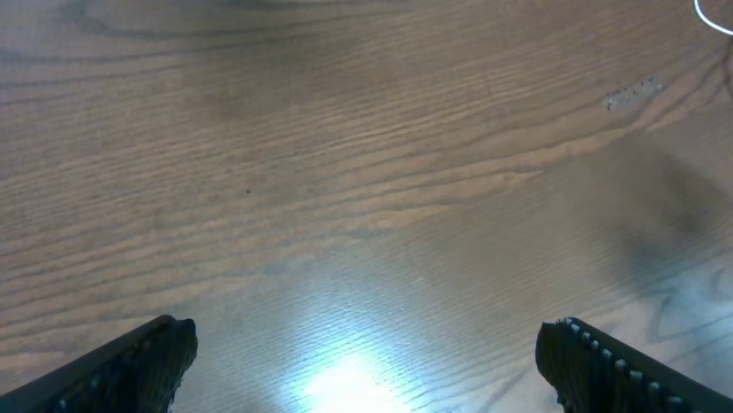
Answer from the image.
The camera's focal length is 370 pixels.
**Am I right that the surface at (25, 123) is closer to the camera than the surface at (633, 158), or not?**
Yes

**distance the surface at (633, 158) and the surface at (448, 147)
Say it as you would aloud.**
Twenty-two centimetres

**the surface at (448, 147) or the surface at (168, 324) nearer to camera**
The surface at (168, 324)

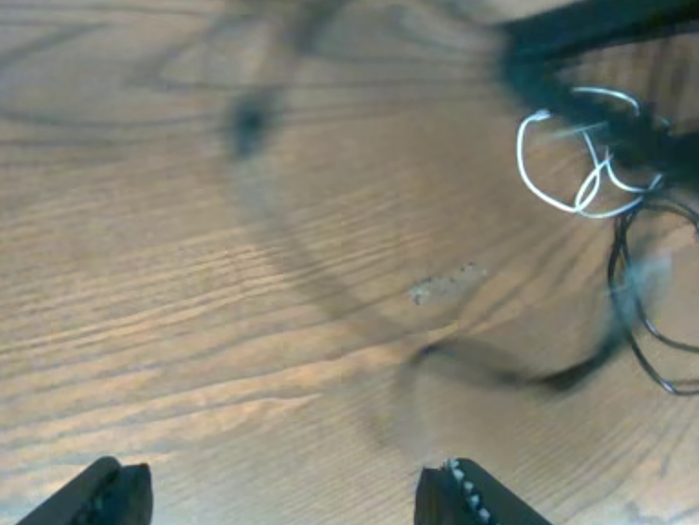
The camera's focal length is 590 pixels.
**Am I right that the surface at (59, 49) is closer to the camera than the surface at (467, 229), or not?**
Yes

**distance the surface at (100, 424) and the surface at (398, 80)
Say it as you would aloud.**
Thirty-six centimetres

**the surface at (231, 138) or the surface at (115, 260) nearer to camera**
The surface at (115, 260)

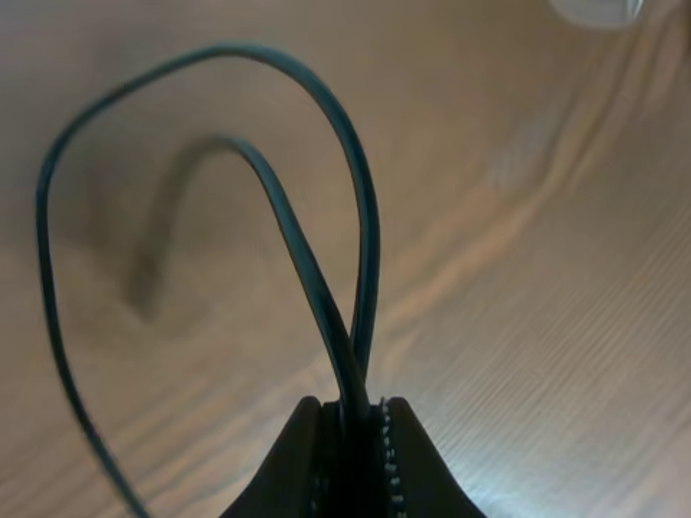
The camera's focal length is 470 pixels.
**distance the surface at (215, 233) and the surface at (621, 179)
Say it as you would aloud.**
Twenty-nine centimetres

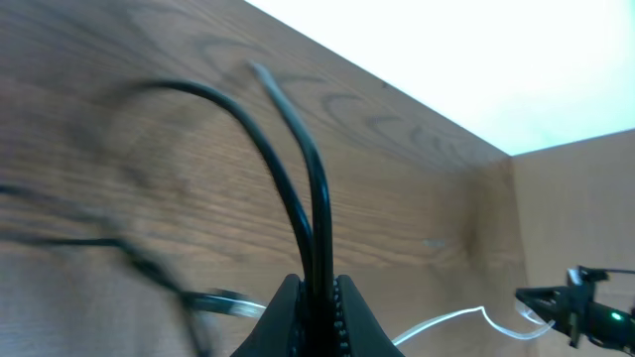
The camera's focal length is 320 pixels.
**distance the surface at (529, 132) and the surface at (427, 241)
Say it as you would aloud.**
Fifty centimetres

